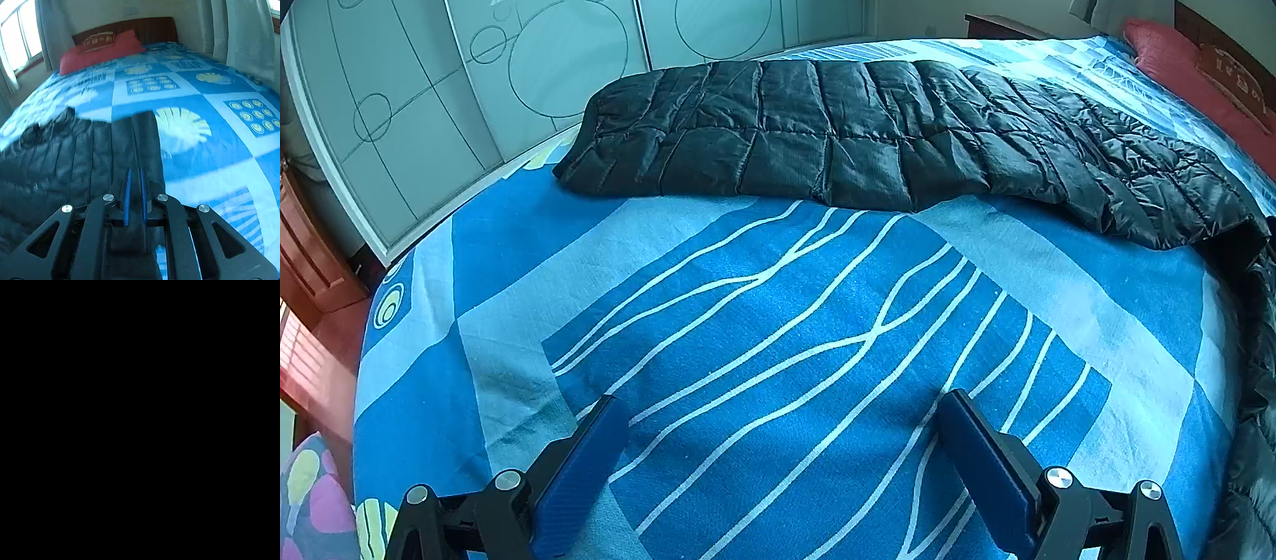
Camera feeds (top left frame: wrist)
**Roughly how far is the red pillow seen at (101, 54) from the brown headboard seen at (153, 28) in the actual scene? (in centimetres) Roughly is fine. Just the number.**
70

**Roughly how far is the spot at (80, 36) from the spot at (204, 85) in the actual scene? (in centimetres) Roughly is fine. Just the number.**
149

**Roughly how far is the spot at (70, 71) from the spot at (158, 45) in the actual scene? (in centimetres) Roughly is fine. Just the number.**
88

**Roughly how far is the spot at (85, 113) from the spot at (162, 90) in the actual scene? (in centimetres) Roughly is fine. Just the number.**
23

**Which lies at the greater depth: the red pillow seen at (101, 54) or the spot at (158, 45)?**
spot at (158, 45)

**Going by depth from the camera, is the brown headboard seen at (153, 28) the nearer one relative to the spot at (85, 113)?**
No

